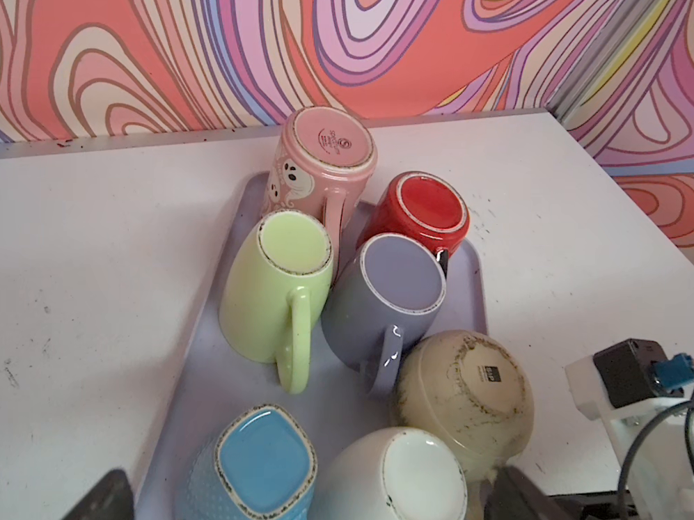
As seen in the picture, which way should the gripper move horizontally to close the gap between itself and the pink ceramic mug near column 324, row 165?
right
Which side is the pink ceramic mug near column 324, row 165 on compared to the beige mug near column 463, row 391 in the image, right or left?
left
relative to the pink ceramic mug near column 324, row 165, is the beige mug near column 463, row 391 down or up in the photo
down
